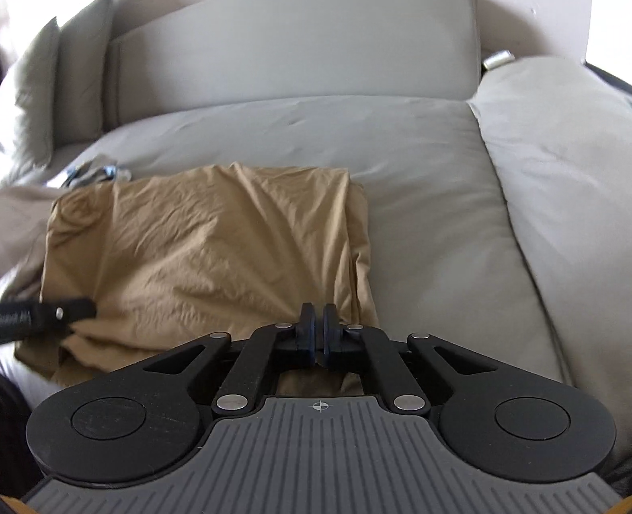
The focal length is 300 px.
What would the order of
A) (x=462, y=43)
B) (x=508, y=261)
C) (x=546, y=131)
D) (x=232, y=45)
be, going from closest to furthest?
(x=508, y=261)
(x=546, y=131)
(x=462, y=43)
(x=232, y=45)

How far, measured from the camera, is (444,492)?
1.32 inches

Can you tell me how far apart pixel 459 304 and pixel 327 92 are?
0.436 metres

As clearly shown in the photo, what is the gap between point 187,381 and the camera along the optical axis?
64mm

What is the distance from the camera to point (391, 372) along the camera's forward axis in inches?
2.72

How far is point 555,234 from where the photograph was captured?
19.5 centimetres

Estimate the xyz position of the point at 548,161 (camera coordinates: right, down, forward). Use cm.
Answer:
(24.6, -10.2, 23.5)

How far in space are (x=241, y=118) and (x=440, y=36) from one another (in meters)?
0.371

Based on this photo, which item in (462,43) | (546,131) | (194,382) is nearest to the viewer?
(194,382)

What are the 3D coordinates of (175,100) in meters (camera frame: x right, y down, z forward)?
(-0.325, -0.358, 0.563)

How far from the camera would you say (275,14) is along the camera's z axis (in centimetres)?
42.0

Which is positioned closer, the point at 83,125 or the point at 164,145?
the point at 164,145

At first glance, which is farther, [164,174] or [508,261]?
[164,174]

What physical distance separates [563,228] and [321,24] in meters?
0.488

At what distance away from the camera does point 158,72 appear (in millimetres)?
539

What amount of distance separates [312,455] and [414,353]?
1.93 inches

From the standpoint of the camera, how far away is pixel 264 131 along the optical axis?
0.409 meters

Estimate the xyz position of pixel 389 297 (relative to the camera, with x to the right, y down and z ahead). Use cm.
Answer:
(5.0, 2.7, 19.8)

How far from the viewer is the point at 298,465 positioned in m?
0.042

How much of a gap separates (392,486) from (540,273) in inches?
8.98

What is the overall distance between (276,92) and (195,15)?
0.293m

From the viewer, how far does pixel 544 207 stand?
0.707ft

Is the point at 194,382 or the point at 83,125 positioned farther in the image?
the point at 83,125
